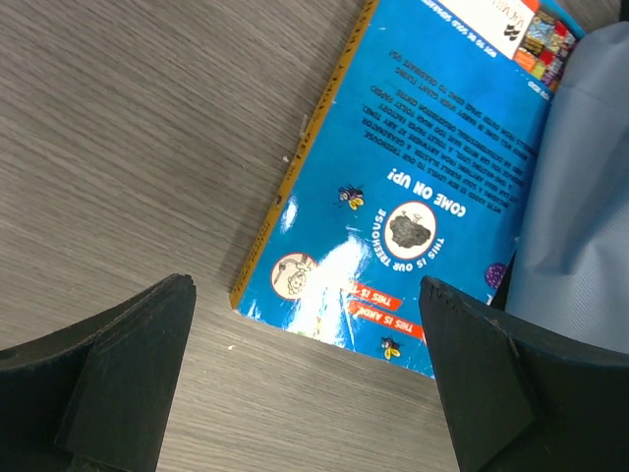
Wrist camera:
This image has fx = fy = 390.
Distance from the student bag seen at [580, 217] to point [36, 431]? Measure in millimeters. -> 214 mm
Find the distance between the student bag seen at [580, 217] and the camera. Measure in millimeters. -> 182 mm
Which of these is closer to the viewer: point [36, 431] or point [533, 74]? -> point [36, 431]
